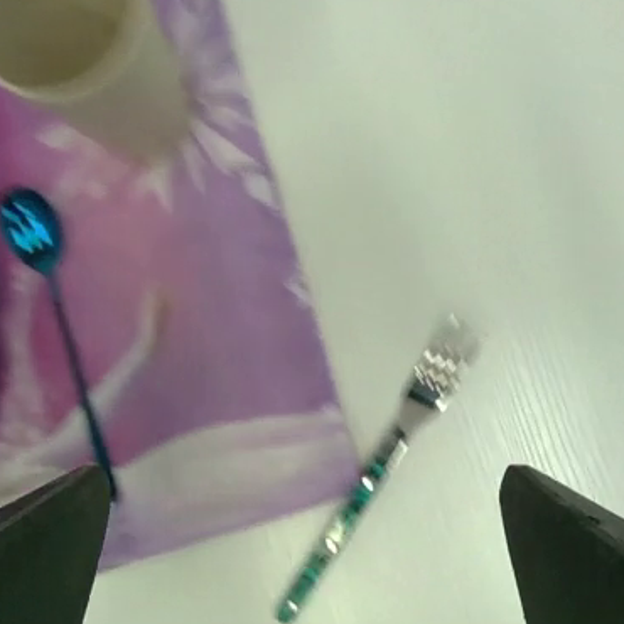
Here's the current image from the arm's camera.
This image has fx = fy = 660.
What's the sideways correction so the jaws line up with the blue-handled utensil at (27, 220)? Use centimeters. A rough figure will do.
Looks like 18 centimeters to the left.
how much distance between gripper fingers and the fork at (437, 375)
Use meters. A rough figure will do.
The fingertips are 0.27 meters from the fork at (437, 375).
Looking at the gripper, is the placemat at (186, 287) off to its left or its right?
Left, judging by the image.
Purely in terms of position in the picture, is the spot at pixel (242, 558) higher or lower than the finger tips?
The spot at pixel (242, 558) is lower in the picture.
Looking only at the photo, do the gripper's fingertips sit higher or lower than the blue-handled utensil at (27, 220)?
In the photo, the gripper's fingertips appear lower than the blue-handled utensil at (27, 220).
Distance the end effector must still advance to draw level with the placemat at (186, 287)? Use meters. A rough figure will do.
The placemat at (186, 287) is 0.24 meters ahead.
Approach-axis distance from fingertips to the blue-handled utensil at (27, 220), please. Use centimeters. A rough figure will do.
About 26 centimeters.
